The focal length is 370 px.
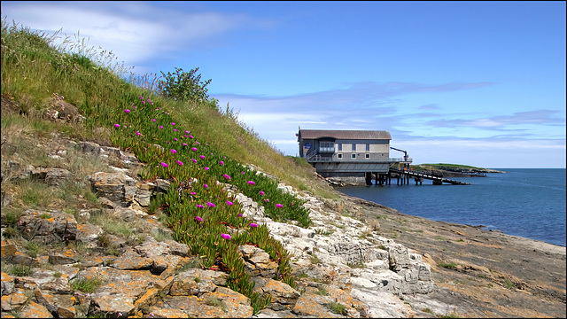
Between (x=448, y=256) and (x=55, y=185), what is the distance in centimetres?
1456

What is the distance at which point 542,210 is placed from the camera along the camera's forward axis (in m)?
41.8

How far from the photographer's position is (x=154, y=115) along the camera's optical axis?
11.2 m

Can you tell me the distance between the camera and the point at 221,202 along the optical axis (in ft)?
27.3

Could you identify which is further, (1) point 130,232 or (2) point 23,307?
(1) point 130,232

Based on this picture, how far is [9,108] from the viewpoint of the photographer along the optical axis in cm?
764

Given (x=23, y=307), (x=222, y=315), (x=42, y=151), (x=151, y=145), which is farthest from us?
(x=151, y=145)

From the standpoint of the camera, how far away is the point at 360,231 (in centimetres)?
1098

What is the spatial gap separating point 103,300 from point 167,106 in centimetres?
1017

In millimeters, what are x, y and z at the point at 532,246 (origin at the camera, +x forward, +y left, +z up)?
(21344, -14394, -5037)

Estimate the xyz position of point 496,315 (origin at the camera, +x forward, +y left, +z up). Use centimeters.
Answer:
(843, -486, -354)

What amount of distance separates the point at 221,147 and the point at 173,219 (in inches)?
269

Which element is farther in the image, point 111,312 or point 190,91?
point 190,91

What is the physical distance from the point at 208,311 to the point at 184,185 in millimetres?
3821

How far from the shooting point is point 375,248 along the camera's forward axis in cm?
980

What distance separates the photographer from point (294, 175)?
1928 centimetres

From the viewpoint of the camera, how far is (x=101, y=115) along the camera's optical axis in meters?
9.33

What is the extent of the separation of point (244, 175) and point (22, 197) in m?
5.96

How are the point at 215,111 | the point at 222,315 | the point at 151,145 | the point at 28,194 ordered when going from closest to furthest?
the point at 222,315, the point at 28,194, the point at 151,145, the point at 215,111

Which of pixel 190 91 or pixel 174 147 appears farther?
pixel 190 91

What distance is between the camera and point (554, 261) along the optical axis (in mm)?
17609

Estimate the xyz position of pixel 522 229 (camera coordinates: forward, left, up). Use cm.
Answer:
(2983, -1926, -561)

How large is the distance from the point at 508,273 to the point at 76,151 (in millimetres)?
15184
